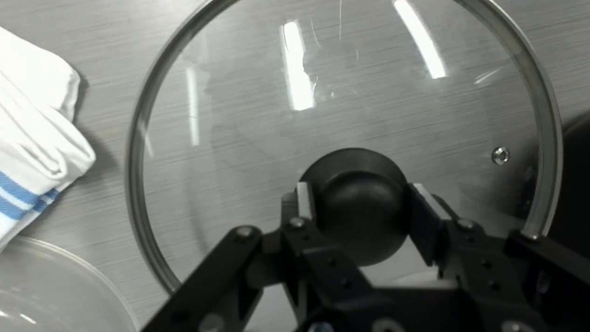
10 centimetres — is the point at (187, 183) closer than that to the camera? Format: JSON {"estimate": false}
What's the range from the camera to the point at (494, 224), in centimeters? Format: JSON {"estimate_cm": 34.7}
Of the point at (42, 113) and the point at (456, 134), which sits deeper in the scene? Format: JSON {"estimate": "point at (456, 134)"}
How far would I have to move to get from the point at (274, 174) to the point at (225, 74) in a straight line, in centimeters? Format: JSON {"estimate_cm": 9.5}
